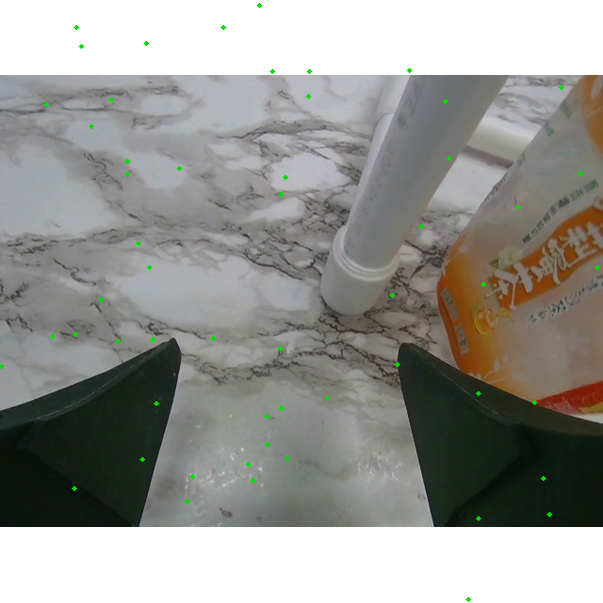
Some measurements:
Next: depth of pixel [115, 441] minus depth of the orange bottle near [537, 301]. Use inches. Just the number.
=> -2.2
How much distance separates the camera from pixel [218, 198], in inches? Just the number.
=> 9.6
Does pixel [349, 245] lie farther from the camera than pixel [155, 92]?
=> No.
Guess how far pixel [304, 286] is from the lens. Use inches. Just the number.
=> 8.7
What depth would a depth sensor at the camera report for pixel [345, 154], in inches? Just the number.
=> 11.2
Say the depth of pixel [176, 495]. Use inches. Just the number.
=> 6.2
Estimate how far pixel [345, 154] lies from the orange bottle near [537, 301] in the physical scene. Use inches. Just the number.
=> 7.3
